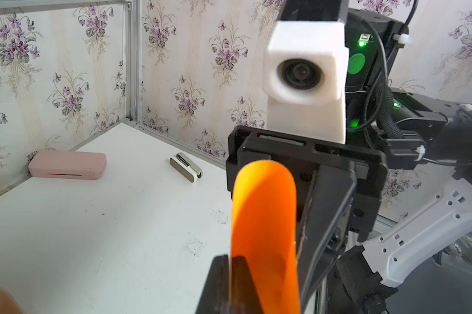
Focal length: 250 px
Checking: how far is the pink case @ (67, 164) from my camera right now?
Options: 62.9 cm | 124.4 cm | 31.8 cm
62.9 cm
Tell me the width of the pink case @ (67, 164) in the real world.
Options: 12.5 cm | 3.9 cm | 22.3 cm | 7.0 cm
7.0 cm
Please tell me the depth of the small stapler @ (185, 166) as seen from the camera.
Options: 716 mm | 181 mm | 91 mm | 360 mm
716 mm
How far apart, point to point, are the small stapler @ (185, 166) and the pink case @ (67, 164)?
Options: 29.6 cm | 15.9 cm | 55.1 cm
29.6 cm
